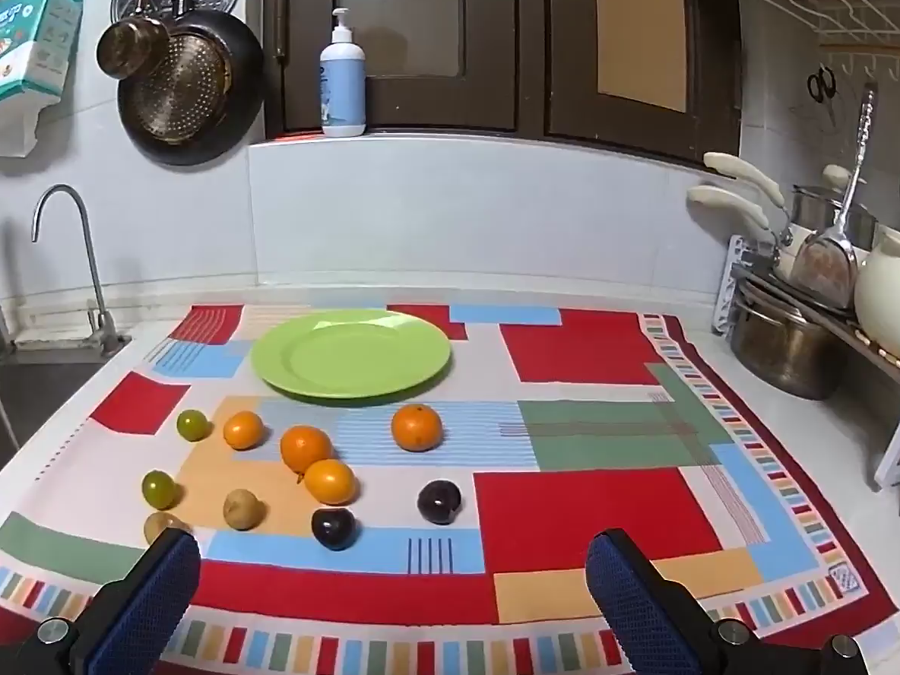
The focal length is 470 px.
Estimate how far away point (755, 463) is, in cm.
35.5
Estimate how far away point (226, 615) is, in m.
0.25
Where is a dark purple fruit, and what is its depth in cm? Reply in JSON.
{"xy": [439, 501], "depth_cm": 30.9}
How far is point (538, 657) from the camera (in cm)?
22.2
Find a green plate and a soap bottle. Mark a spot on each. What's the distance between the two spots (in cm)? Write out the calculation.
Green plate: pixel (350, 353), depth ≈ 53.7 cm
Soap bottle: pixel (342, 62), depth ≈ 49.5 cm
Offset across the image ≈ 38.2 cm
Depth offset = 53.7 − 49.5 = 4.2 cm
Distance = √(offset across the image² + depth offset²) = √(38.2² + 4.2²) = 38.4 cm
